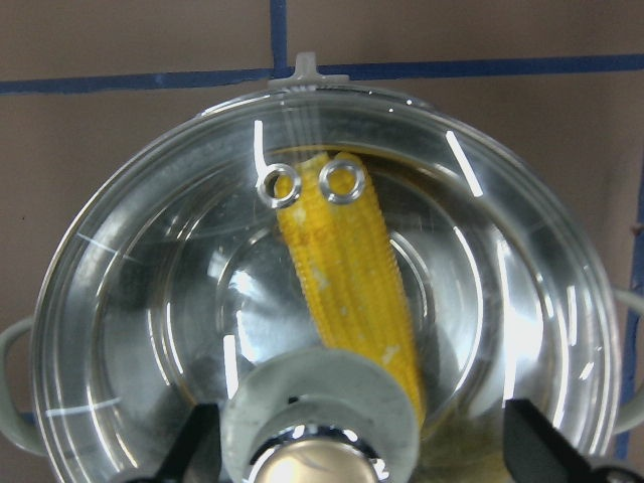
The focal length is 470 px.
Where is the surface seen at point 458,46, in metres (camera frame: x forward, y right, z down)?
(0.291, 0.081, -0.120)

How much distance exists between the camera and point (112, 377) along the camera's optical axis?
22.6cm

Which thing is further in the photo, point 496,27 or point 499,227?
point 496,27

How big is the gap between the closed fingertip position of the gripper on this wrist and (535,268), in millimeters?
98

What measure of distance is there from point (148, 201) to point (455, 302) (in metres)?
0.175

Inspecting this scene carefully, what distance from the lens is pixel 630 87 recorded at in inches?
11.56

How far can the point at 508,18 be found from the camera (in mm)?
287

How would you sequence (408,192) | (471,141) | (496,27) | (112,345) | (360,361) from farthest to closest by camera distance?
(496,27) → (408,192) → (112,345) → (471,141) → (360,361)

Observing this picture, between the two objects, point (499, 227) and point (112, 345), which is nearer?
point (499, 227)

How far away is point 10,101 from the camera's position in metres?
0.303

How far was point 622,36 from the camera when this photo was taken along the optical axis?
0.944ft

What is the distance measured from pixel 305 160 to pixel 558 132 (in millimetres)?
185

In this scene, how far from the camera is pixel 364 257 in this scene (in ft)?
0.743

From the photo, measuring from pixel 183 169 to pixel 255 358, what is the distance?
141 millimetres

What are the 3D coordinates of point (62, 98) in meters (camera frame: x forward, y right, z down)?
(0.302, -0.173, -0.092)

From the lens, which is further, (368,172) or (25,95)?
(25,95)

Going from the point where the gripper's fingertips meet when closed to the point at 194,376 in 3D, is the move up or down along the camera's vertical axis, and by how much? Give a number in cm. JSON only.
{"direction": "down", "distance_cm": 2.3}

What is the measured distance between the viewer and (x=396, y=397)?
160 millimetres

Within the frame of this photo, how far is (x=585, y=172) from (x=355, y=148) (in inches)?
7.30

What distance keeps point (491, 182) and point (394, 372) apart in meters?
0.108

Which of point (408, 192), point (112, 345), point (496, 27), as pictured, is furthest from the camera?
point (496, 27)

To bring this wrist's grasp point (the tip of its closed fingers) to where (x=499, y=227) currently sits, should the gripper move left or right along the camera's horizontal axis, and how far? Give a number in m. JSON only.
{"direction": "right", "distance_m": 0.063}

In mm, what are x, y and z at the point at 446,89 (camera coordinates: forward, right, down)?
(297, 75, -95)

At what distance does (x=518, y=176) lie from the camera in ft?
0.608

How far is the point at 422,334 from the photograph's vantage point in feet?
0.909

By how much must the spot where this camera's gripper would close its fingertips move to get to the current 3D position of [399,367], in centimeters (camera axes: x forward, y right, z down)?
(7.9, 2.6, 0.6)

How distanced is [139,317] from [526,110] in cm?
26.3
